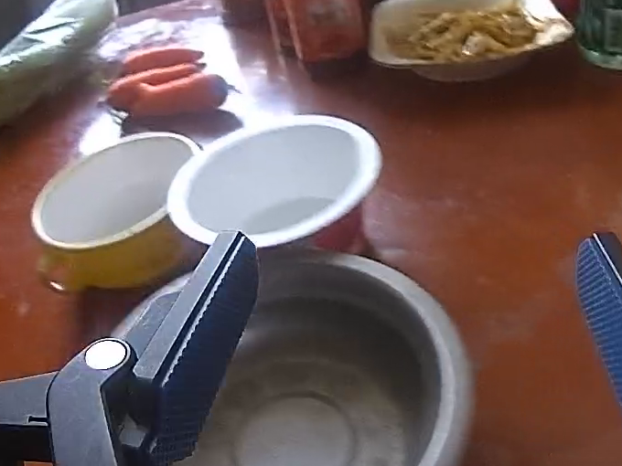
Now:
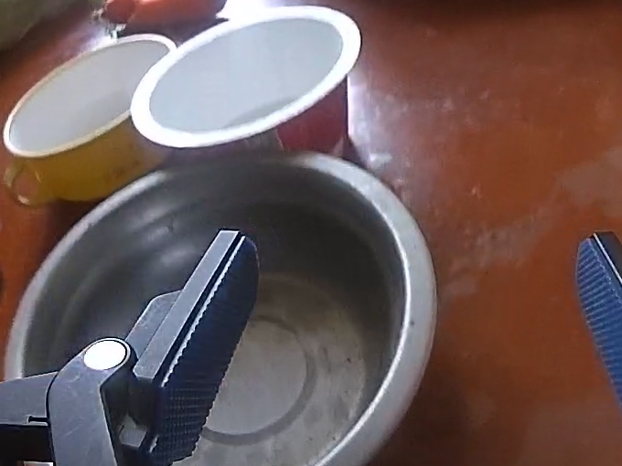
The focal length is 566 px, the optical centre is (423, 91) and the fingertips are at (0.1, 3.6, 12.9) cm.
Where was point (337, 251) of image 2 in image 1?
[364, 337]
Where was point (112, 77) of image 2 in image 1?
[136, 172]
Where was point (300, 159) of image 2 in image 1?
[331, 259]
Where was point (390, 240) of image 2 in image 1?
[416, 317]
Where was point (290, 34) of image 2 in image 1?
[308, 141]
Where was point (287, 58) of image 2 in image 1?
[309, 165]
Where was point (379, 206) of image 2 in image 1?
[401, 290]
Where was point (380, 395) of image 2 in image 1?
[427, 451]
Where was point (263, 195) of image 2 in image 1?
[298, 291]
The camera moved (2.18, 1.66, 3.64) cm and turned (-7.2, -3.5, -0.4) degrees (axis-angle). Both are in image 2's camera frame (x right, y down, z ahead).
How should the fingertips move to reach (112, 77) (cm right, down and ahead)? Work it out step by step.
In image 1: (136, 172)
Lens distortion: large, but it has little effect on this depth
With the camera's turn undone = (136, 172) rotated by (7.2, 3.5, 0.4) degrees = (180, 97)
Disparity in x = 180 - 112 = 68 px
Pixels from centre = 180 - 423 = -243 px
Depth = (focal length * move right - pixels from centre * move ahead) / disparity = (566 * 2.18 - (-243) * 3.64) / 68 = (1233.88 - (-884.52)) / 68 = 2118.4 / 68 = 31.2 cm
Right of the camera ~ -19.2 cm
Down from the camera ~ -0.9 cm
Offset = (right, down, depth) - fingertips = (-19.2, -0.9, 31.2) - (0.1, 3.6, 12.9) = (-19.3, -4.5, 18.3) cm
Between the fingers? no
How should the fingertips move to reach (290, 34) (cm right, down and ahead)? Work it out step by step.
In image 1: (308, 141)
Lens distortion: small
With the camera's turn undone = (308, 141) rotated by (7.2, 3.5, 0.4) degrees = (344, 69)
Disparity in x = 344 - 290 = 54 px
Pixels from centre = 344 - 423 = -79 px
Depth = (focal length * move right - pixels from centre * move ahead) / disparity = (566 * 2.18 - (-79) * 3.64) / 54 = (1233.88 - (-287.56)) / 54 = 1521.44 / 54 = 28.2 cm
Right of the camera = (x - centre x) * depth / focal length = (290 - 423) * 28.2 / 566 = -6.6 cm
Down from the camera = (y - centre y) * depth / focal length = (34 - 91) * 28.2 / 566 = -2.8 cm
Offset = (right, down, depth) - fingertips = (-6.6, -2.8, 28.2) - (0.1, 3.6, 12.9) = (-6.7, -6.4, 15.3) cm
Between the fingers? no
